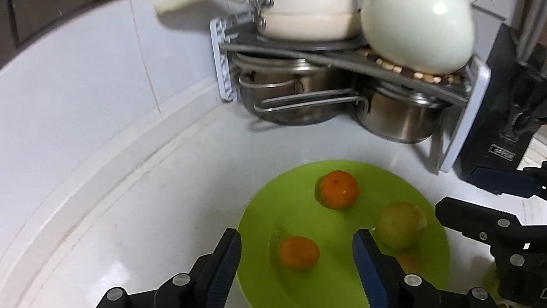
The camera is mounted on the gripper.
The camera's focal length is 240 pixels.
If someone who confuses left with right were asked to point at the object on the left here, which would they point at, the smaller orange fruit at pixel (298, 253) or the white jar?
The white jar
Which way, rightward or leftward in the camera's view, must the smaller orange fruit at pixel (298, 253) be slid to knock into the white jar?
Rightward
